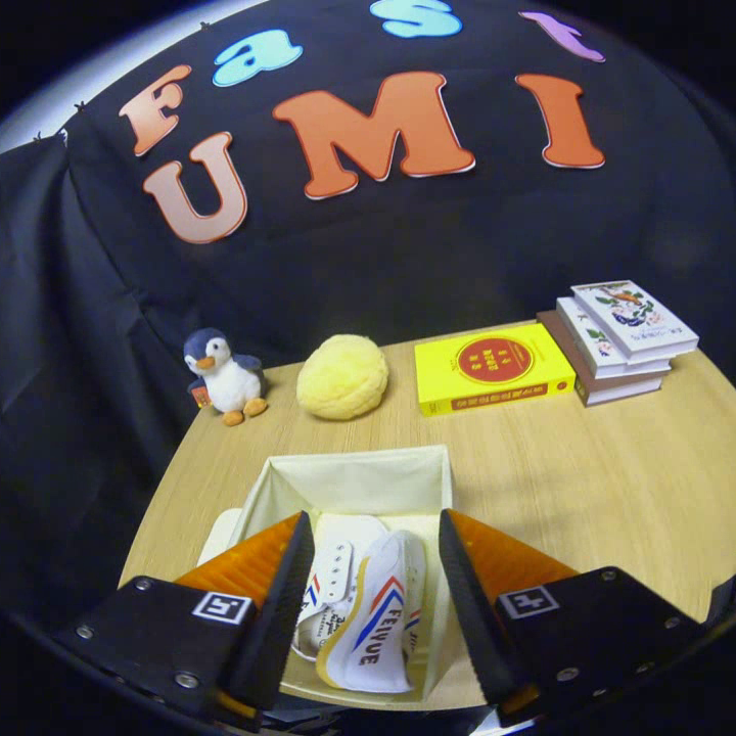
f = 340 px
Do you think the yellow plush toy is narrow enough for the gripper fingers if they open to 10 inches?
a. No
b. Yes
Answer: b
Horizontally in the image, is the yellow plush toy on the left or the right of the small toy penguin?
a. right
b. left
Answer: a
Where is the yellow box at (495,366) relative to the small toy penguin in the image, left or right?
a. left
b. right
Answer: b
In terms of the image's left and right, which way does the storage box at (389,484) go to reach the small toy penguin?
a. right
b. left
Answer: b
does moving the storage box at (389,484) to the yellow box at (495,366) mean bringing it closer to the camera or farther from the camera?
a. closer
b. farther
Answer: b
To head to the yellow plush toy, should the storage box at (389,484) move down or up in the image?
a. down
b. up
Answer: b
